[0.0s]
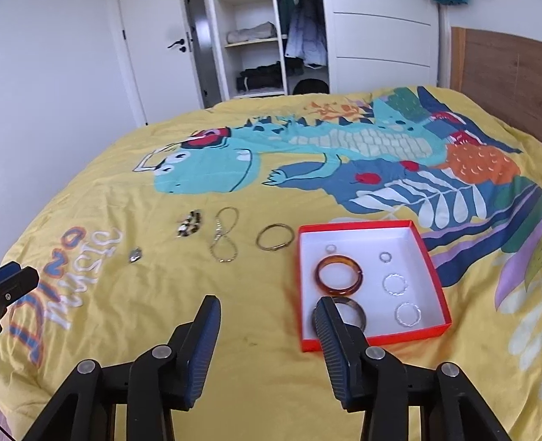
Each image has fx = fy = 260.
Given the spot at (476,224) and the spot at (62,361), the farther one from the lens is the spot at (476,224).
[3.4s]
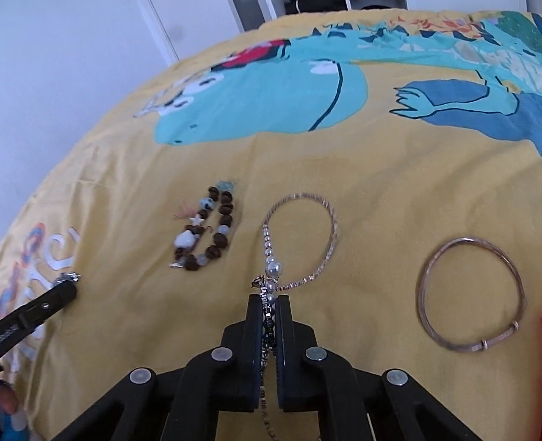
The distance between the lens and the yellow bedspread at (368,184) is 173 millimeters.
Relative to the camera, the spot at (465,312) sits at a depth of 103 millimeters.
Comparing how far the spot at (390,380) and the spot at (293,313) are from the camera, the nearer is the spot at (390,380).
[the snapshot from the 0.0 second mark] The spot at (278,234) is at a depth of 484 millimeters.
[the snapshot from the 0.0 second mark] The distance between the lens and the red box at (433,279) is 328 millimeters.
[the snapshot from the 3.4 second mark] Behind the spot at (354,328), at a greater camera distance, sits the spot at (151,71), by 1610 millimeters.
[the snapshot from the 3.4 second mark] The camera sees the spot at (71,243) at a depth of 243 millimeters.
